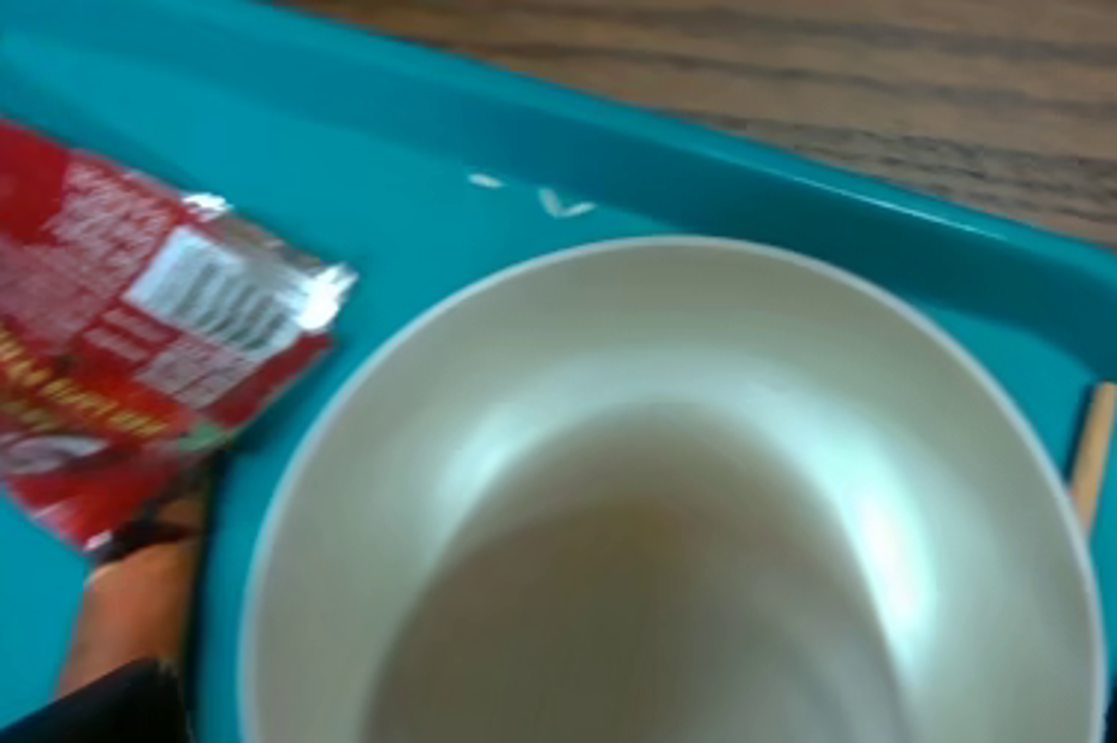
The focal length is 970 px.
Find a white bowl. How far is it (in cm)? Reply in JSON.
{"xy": [674, 658], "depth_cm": 16.7}
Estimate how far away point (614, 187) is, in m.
0.179
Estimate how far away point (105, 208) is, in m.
0.182
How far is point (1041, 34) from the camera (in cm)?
18.2
